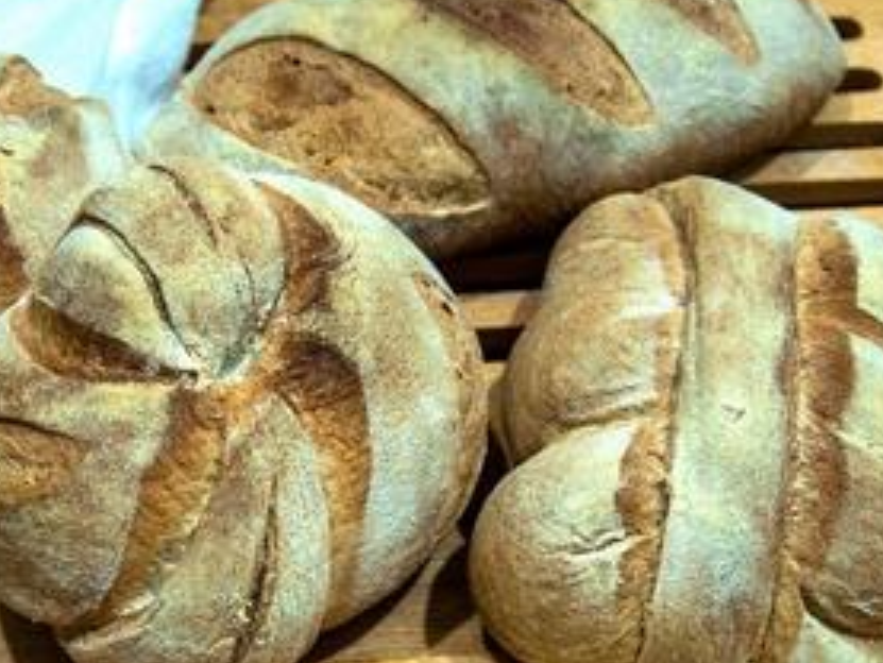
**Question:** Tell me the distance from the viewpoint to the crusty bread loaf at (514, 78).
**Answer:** 695mm

